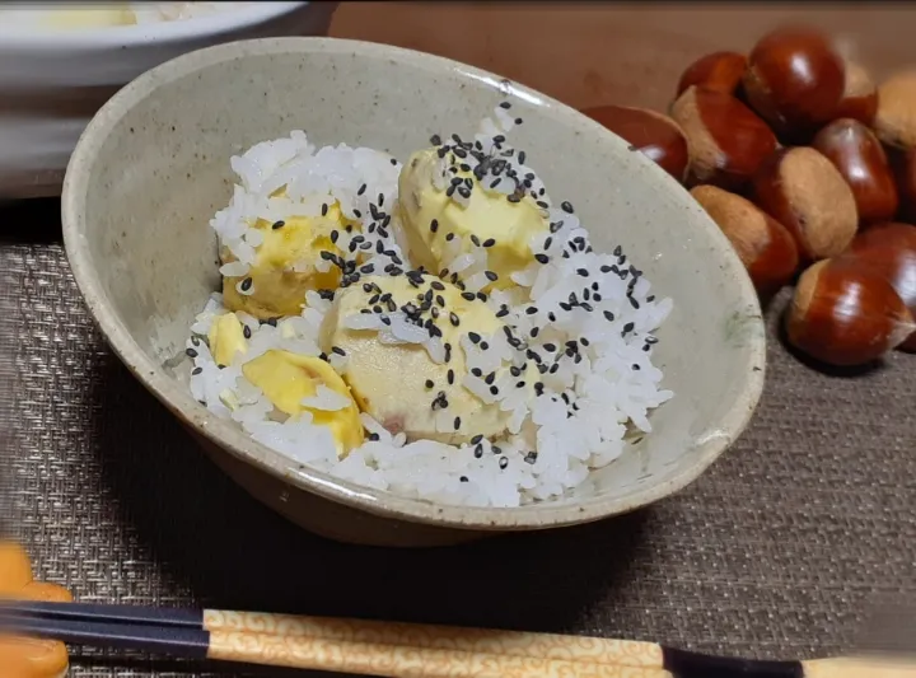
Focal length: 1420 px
Operator: Which is more close to camera, the chestnut piece near 846,314 or the bowl rim near 326,480?
[1] the chestnut piece [2] the bowl rim
Robot: [2] the bowl rim
Operator: Can you tell how far the white rice is from the camera?
[1] 12.6cm [2] 26.8cm
Robot: [2] 26.8cm
Operator: Figure out whether point 523,279 or point 780,326 is nearer the camera.
[1] point 780,326 [2] point 523,279
Robot: [2] point 523,279
Operator: In this photo, does point 873,43 lie less than 20cm from the point the shot was taken from?
[1] Yes [2] No
Robot: [2] No
Operator: Kindly provide the distance between point 780,326 and the white rice near 538,302.
[1] 34.3cm [2] 4.6cm [3] 17.5cm [4] 9.0cm
Robot: [4] 9.0cm
Operator: Find the distance between point 893,243 and the camera.
[1] 22.8cm [2] 33.7cm
Robot: [2] 33.7cm
